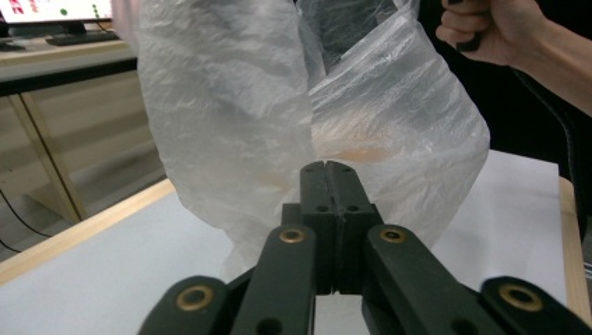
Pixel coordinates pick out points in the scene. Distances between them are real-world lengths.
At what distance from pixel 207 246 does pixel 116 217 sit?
17.6 cm

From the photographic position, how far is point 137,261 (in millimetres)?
357

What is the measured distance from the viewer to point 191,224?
41.2 centimetres

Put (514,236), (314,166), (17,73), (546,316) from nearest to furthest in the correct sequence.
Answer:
(546,316)
(314,166)
(514,236)
(17,73)

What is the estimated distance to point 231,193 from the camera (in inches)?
6.11

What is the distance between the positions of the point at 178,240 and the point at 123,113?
1333 millimetres

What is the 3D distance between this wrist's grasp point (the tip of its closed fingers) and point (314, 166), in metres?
0.013

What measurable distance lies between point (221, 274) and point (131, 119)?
1438 mm

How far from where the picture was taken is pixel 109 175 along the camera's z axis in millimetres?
1779

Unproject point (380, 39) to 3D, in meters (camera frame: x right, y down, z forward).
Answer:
(0.050, -0.076, 0.179)

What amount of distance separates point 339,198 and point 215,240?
33.0 centimetres

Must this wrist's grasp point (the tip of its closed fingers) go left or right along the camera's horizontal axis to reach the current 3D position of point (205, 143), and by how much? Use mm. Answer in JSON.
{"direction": "left", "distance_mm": 54}

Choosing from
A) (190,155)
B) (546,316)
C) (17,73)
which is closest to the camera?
(546,316)

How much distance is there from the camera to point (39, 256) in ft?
1.258

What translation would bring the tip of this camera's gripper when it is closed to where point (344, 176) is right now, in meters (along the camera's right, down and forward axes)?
(0.007, -0.004, -0.008)

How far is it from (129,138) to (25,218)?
582mm

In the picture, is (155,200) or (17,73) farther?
(17,73)

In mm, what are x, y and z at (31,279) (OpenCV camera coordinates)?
(-295, 125, 336)

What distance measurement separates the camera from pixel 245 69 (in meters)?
0.141

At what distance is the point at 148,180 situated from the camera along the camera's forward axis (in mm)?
1764

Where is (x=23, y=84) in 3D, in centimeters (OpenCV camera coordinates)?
(-73.3, -22.4, 80.7)

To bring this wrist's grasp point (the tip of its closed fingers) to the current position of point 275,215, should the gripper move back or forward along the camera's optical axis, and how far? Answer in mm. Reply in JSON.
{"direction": "forward", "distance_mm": 29}

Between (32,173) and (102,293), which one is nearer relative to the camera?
(102,293)

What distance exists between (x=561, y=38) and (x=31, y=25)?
1825 mm

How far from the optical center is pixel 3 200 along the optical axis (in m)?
1.151

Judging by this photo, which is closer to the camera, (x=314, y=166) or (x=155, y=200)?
(x=314, y=166)

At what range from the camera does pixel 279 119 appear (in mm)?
143
